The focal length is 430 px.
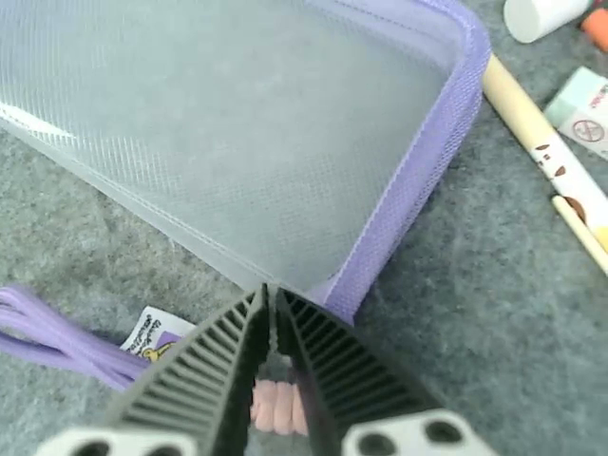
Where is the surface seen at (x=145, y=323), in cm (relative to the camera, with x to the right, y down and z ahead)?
(-5.0, 3.3, 14.3)

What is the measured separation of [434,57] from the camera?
0.493 feet

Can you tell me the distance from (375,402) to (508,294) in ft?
0.249

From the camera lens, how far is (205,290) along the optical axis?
0.146m

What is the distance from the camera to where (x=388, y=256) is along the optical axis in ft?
0.447

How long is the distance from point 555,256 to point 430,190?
4.4 centimetres

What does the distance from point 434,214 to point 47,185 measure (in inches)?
5.34

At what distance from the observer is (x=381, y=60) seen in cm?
15.2

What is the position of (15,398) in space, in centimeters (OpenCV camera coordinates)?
(-9.1, 5.7, 14.0)

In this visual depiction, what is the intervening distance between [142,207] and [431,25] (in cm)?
11.7

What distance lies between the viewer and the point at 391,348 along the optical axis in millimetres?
136

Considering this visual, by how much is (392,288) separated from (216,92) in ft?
0.305

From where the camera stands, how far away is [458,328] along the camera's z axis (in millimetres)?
136

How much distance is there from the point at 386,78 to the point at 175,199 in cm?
8.5

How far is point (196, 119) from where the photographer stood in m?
0.156

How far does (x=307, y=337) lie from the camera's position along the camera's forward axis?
106mm

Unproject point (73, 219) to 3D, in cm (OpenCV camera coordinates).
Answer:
(-7.8, -0.1, 15.3)

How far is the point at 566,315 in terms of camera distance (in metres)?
0.135
